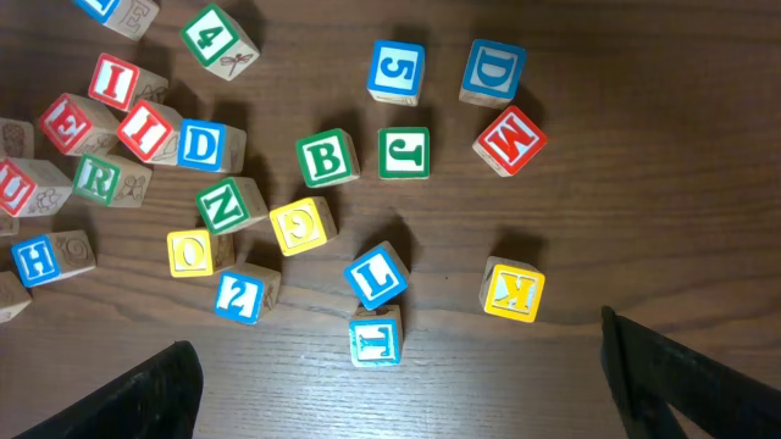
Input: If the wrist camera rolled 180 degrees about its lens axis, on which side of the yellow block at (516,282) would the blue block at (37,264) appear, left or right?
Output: right
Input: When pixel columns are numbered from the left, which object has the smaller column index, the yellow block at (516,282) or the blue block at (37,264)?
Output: the blue block
